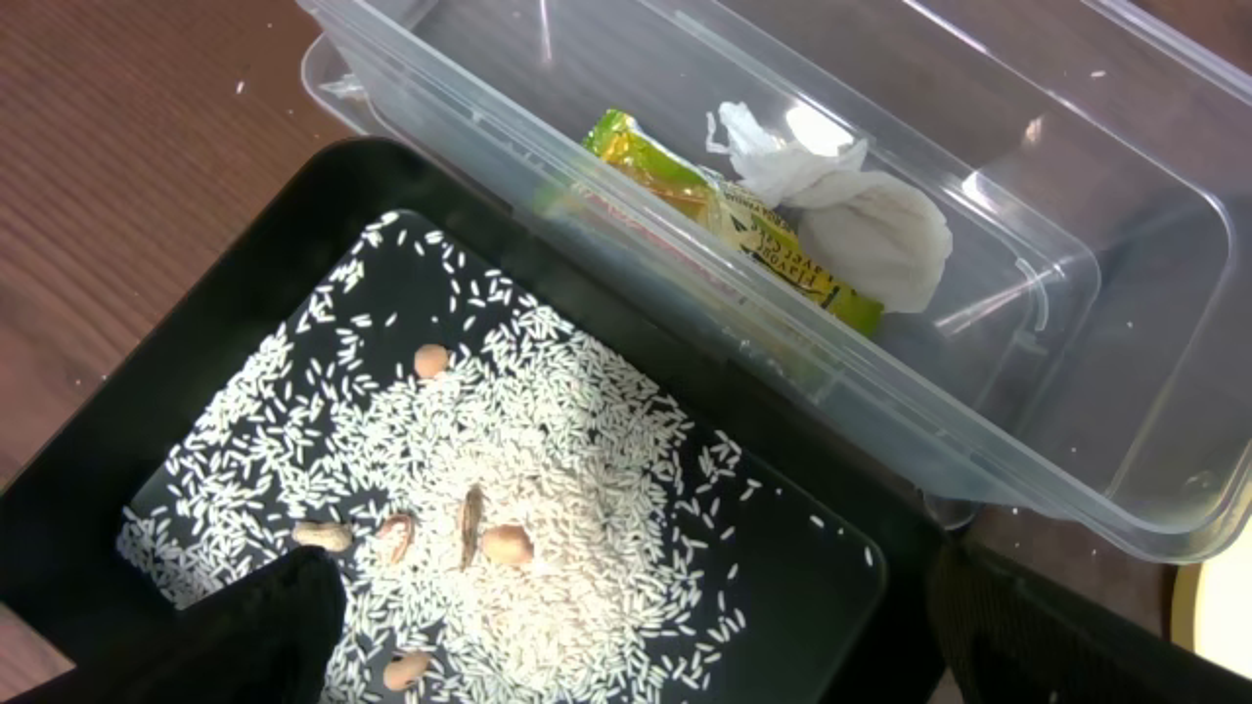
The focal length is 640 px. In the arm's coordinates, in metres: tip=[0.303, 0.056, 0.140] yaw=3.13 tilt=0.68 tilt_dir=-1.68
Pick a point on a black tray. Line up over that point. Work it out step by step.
Black tray: pixel (836, 605)
Going straight down, the gripper lands at: (597, 531)
Error right in the image ≈ 0.089 m
Error up in the image ≈ -0.027 m
Image right, in the arm's axes = (cos(yaw), sin(yaw)) = (cos(3.13), sin(3.13)) = (-1.000, 0.012)
Image up, in the arm's axes = (-sin(yaw), cos(yaw)) = (-0.012, -1.000)
Move = error right * image right + error up * image up = 0.089 * (-1.000, 0.012) + (-0.027) * (-0.012, -1.000) = (-0.089, 0.028) m
Goal = tip + move = (0.303, 0.056) + (-0.089, 0.028) = (0.214, 0.084) m
Length of the move = sqrt((-0.089)^2 + 0.028^2) = 0.093 m
Lined up to begin with (within 0.02 m)? 0.093 >= 0.02, so no
